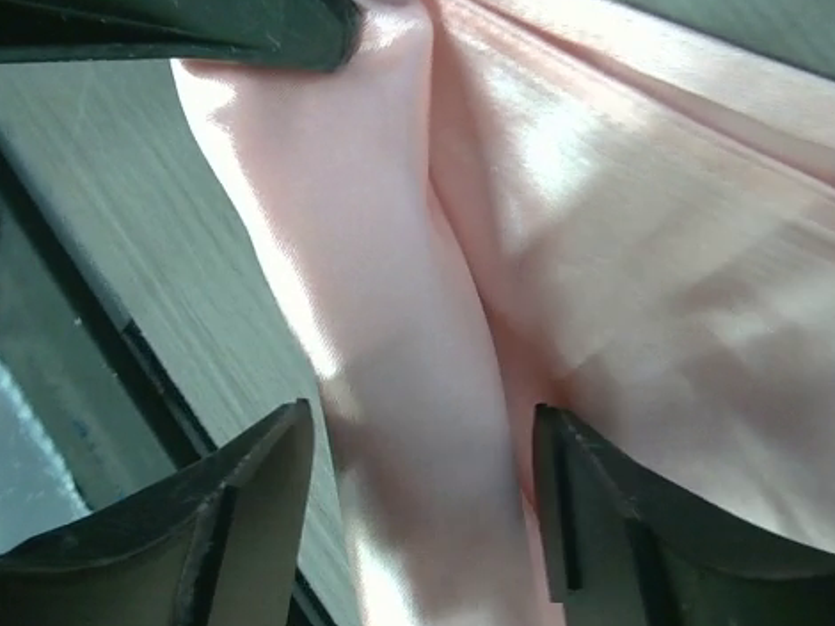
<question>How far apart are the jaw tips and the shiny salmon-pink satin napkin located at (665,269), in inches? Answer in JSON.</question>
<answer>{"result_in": 2.3}</answer>
